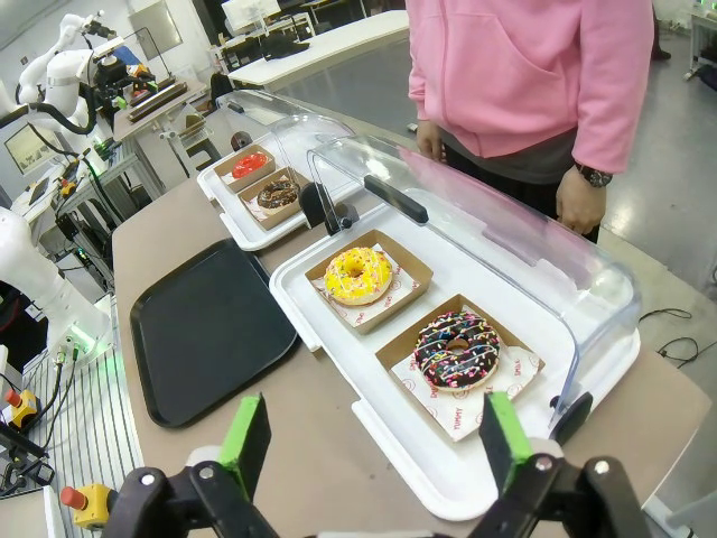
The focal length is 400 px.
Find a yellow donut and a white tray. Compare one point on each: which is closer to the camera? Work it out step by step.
Yellow donut: pixel (356, 279), depth ≈ 54.5 cm
White tray: pixel (446, 473), depth ≈ 36.2 cm
Comparison: 36.2 < 54.5
Answer: white tray
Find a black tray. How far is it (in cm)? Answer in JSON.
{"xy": [210, 327], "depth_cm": 61.0}
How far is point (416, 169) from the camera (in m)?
0.418
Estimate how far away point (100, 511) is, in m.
0.510
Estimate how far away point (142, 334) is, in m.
0.650
